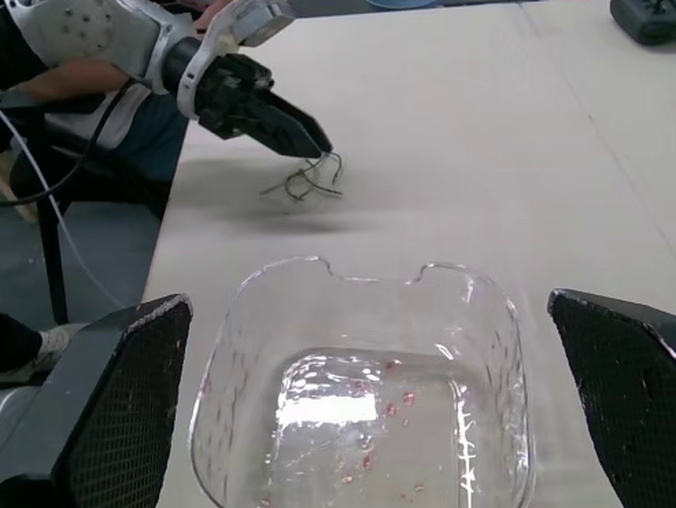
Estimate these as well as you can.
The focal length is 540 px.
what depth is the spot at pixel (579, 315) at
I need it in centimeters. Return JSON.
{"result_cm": 9}
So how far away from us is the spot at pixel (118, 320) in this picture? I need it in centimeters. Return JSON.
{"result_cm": 8}
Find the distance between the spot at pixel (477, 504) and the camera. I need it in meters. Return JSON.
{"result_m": 0.28}
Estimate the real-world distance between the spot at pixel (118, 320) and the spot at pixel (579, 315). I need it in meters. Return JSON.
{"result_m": 0.07}
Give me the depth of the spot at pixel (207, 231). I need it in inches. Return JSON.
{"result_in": 17}
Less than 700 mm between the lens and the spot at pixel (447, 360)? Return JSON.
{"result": true}
